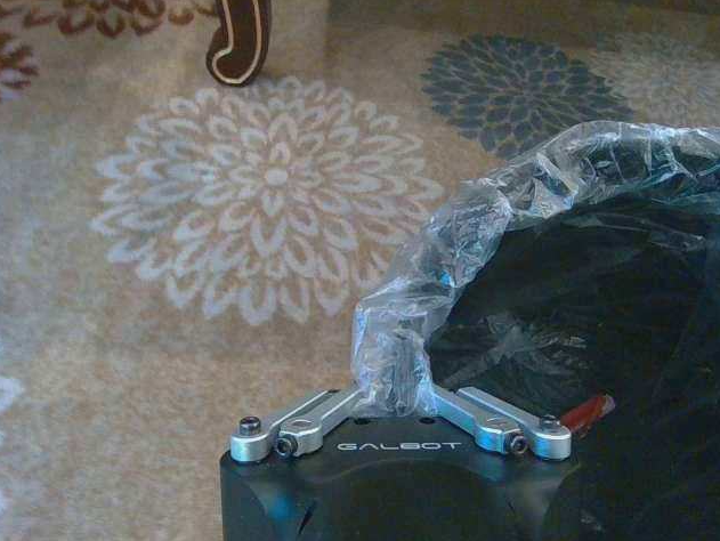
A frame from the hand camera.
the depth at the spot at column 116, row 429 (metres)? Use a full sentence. The camera's distance to the spot at column 116, row 429 comes out to 0.416 metres.
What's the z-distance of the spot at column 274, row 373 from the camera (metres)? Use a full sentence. The range from the camera to the spot at column 274, row 373 is 0.464 metres.
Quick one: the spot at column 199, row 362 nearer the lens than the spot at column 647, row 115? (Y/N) Y
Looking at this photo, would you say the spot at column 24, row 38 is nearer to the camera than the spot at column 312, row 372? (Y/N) N
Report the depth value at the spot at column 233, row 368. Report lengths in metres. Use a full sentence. The spot at column 233, row 368 sits 0.462 metres from the camera.
